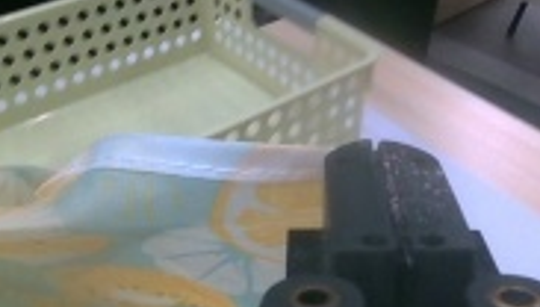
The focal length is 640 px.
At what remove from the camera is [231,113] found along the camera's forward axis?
0.488 m

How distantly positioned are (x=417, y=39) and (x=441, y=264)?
1415mm

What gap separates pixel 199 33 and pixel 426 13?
3.158 ft

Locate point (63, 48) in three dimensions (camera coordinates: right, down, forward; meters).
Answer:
(-0.151, -0.077, 0.485)

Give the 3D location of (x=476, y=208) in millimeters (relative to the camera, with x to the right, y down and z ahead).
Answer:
(121, 32, 368)

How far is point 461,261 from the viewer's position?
0.259ft

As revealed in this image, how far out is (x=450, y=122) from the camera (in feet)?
1.625

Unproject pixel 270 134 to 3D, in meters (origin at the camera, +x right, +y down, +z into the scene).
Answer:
(0.001, -0.011, 0.367)

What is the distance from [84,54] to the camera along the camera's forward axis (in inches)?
19.54

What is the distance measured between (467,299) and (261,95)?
44.0 centimetres

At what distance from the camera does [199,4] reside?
1.754 ft

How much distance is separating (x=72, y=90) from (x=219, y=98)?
0.369ft

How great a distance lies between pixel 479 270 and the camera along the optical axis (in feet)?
0.266

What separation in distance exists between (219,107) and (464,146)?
0.188 metres

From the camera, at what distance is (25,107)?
1.599 ft

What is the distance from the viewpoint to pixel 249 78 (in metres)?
0.522

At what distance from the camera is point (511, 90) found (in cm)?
169.1

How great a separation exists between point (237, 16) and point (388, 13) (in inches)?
34.71
